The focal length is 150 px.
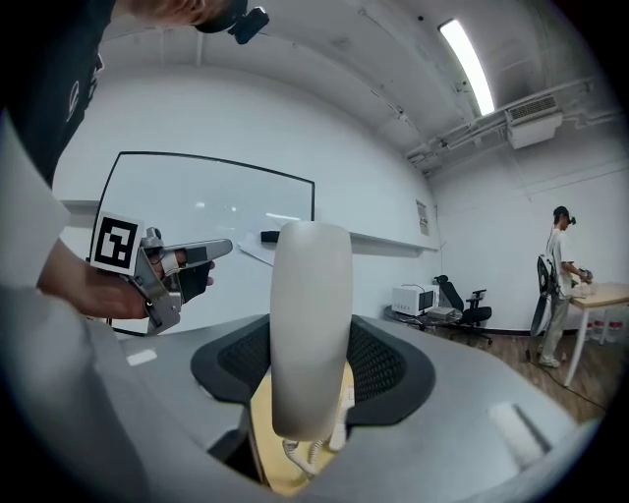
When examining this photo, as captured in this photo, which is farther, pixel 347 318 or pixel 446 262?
pixel 446 262

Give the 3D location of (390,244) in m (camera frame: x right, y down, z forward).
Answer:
(0.921, -0.049, 1.700)

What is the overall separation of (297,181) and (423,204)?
2280 mm

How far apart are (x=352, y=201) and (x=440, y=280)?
2152mm

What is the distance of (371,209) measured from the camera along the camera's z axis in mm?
1367

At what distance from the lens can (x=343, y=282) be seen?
0.085m

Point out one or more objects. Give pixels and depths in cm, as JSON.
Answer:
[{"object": "cream handset", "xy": [312, 315], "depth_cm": 7.6}]

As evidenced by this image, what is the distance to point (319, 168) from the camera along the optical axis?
1.133 meters

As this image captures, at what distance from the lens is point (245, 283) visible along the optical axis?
2.109 ft

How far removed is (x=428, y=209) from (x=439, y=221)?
420 mm

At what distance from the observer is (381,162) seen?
5.373ft

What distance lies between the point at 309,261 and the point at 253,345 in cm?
5.5

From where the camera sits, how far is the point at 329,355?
7.6 centimetres

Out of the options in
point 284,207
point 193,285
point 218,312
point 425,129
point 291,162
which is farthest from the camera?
point 425,129

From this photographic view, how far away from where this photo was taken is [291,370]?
7.2cm

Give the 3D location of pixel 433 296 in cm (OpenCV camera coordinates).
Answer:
(118.6, 48.1, 121.7)

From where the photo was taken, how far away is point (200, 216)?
0.576 meters
